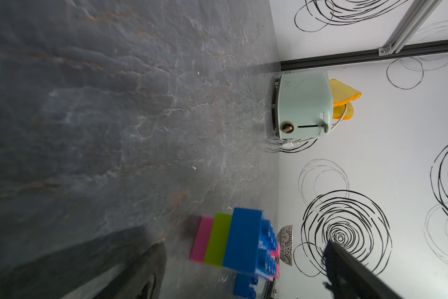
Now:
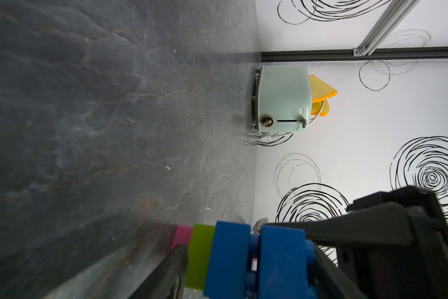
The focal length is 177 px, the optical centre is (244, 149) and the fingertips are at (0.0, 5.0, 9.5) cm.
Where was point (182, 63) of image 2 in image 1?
[204, 82]
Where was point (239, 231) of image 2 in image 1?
[253, 217]
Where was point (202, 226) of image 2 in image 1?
[222, 214]
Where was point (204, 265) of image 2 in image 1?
[223, 246]
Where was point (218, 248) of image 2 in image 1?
[233, 230]
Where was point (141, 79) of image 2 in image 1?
[173, 98]
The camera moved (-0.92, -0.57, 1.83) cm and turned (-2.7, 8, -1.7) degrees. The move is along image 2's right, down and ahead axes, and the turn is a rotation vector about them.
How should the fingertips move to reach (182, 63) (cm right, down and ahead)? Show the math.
Same point in image 1: (204, 82)
Lens distortion: small
Without the rotation = (204, 82) rotated by (2.7, -8, 1.7) degrees = (178, 68)
Shift in y = 68 - 63 = 5 px, too small to triangulate
Depth by eye ≈ 12.6 cm
Right of the camera ≈ -4.4 cm
Down from the camera ≈ -5.7 cm
Offset = (right, down, depth) - fingertips = (-4.4, -5.7, 12.6) - (0.0, 5.0, 9.5) = (-4.4, -10.7, 3.1) cm
Would closing now pinch that exact spot? no
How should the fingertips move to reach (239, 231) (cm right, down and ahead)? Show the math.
Same point in image 1: (253, 217)
Lens distortion: small
Without the rotation = (253, 217) rotated by (2.7, -8, 1.7) degrees = (226, 208)
Shift in y = 208 - 231 = -23 px
Pixels from centre = 208 - 149 = 59 px
Depth = (focal length · move down - pixels from centre · move ahead) / shift = (177 · (-0.57) - 59 · 1.83) / (-23) = (-100.89 - 107.97) / (-23) = -208.86 / (-23) = 9.1 cm
Right of the camera ≈ -0.3 cm
Down from the camera ≈ 3.9 cm
Offset = (right, down, depth) - fingertips = (-0.3, 3.9, 9.1) - (0.0, 5.0, 9.5) = (-0.3, -1.1, -0.4) cm
Would closing now pinch that exact spot? maybe
